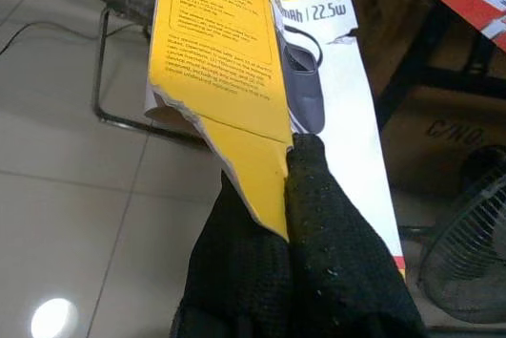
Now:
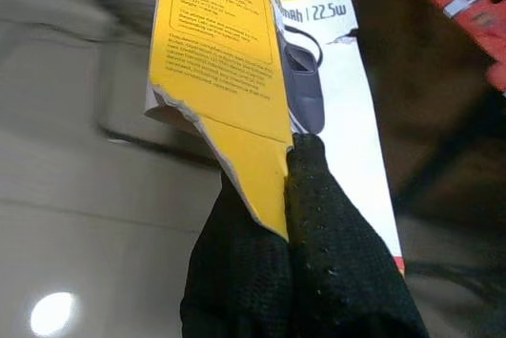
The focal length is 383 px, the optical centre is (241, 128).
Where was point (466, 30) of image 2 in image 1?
moved
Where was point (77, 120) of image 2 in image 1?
[76, 106]
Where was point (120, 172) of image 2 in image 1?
[116, 150]
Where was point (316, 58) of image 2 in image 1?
moved
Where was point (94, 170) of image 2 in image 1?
[92, 148]
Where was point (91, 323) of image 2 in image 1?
[91, 277]
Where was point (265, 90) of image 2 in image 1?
moved
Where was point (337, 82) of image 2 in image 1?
moved
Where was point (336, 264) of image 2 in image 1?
on the gripper
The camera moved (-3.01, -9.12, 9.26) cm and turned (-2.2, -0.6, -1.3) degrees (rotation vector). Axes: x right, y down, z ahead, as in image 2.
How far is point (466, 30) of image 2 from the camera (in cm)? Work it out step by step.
In image 1: it moved, so can't triangulate
Depth by eye ≈ 17.2 cm
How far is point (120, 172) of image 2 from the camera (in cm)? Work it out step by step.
In image 1: (116, 150)
Lens distortion: small
Corrected for the turn = (116, 150) rotated by (2.2, 0.6, 1.3) degrees = (120, 132)
Shift in y = 132 - 172 = -40 px
Pixels from centre = 132 - 128 = 4 px
Depth = (focal length · move down - pixels from centre · move ahead) / shift = (383 · (-9.12) - 4 · 9.26) / (-40) = (-3492.96 - 37.04) / (-40) = -3530 / (-40) = 88.2 cm
